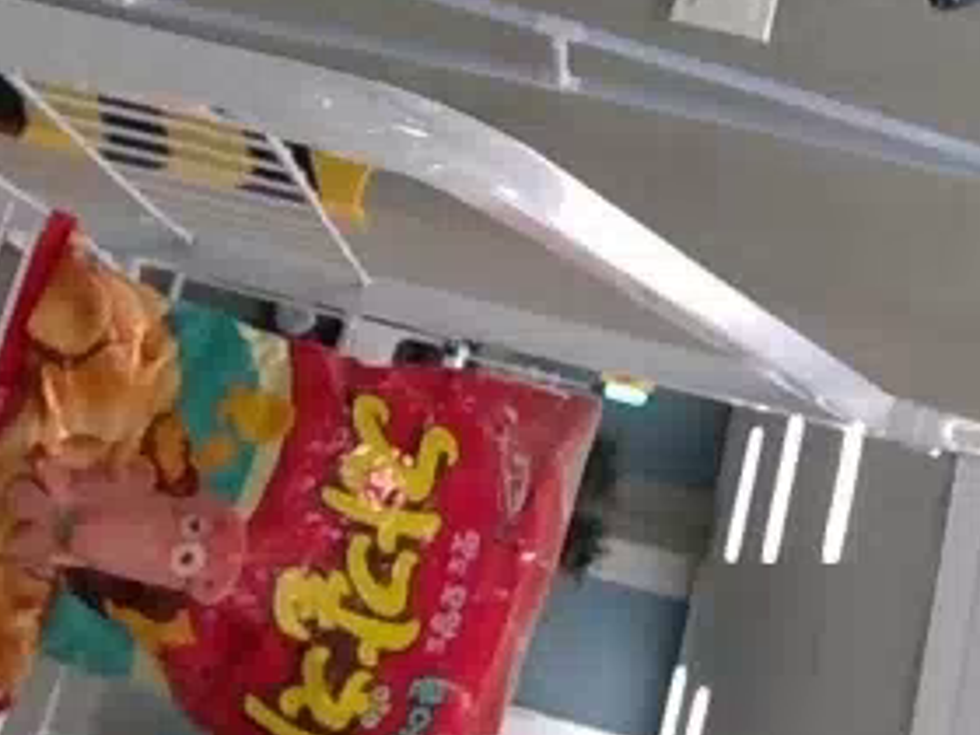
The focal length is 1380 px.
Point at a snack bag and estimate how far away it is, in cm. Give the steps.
Location: (253, 523)
Endpoints: (191, 714), (315, 346)
Size in the image = √((315 − 191)² + (714 − 346)²) = 388 px
Real size ≈ 13.2 cm
Depth = focal length × real size / size in the image = 1380 × 13.2 / 388 = 46.9 cm
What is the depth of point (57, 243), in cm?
47.8
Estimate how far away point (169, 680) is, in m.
0.467
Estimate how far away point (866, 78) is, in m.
1.613
